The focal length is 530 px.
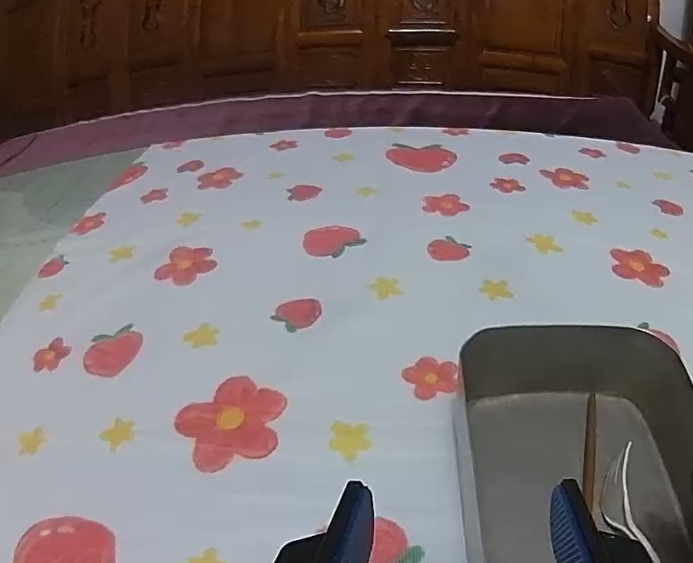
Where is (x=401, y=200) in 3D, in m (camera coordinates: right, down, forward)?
(0.051, -0.078, 0.501)

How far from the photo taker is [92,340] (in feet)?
1.221

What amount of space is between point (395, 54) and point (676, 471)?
3.874 ft

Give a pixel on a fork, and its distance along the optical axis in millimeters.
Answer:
(615, 492), 230 millimeters

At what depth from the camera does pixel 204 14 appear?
1.220 metres

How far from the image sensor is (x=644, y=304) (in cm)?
35.4

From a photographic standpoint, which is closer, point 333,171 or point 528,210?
point 528,210

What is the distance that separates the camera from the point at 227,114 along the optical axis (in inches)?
45.03

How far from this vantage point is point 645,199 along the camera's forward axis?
495 mm

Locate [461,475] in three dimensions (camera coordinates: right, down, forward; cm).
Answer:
(5.6, 9.6, 24.3)

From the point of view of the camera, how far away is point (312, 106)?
3.687 feet

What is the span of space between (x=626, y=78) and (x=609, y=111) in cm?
15.4

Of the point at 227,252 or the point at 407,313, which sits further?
the point at 227,252

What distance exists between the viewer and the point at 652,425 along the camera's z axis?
257 millimetres

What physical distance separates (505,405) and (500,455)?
3.5 cm

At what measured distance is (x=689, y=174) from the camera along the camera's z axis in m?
0.559

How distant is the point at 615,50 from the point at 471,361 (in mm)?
1211

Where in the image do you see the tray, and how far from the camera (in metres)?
(491, 552), 0.214 metres

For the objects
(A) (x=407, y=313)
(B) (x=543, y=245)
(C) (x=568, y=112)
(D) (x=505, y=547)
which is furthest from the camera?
(C) (x=568, y=112)
